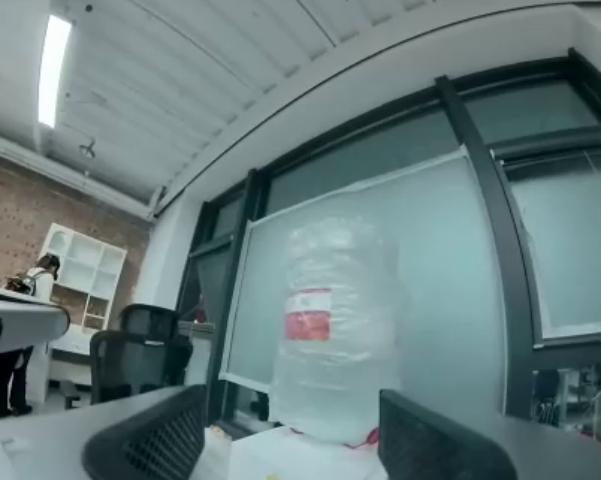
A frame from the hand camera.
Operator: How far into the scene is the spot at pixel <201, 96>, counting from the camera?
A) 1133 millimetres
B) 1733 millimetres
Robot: B)
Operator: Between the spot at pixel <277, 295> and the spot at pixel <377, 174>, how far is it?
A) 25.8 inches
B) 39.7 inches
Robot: B)
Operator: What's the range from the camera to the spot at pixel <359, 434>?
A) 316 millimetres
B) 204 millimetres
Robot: A)
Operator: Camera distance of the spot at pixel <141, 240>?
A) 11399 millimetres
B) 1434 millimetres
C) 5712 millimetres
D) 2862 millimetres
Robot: D)
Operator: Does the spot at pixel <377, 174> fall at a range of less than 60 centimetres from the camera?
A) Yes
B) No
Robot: B)
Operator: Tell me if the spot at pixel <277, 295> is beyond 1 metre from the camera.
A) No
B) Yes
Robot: B)
